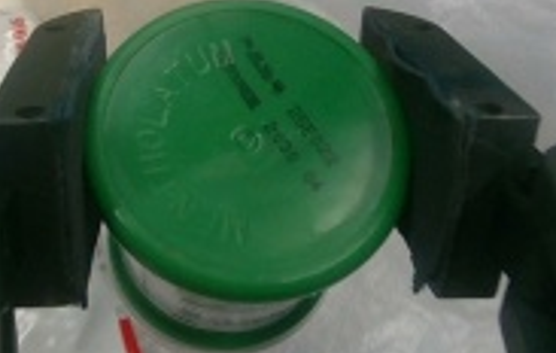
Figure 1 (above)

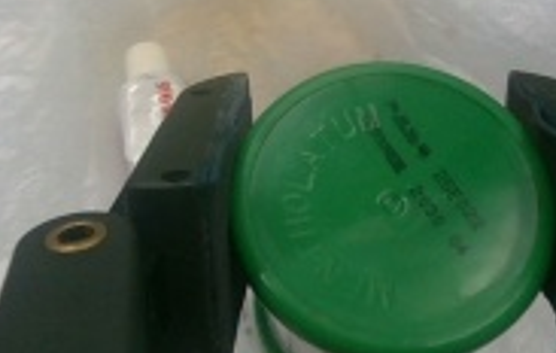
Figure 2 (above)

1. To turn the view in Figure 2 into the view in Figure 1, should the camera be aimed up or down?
down
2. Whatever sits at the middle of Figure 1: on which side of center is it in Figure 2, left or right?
right
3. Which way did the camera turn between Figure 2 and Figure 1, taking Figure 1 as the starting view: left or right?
left
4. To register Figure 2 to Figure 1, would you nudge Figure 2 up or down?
up
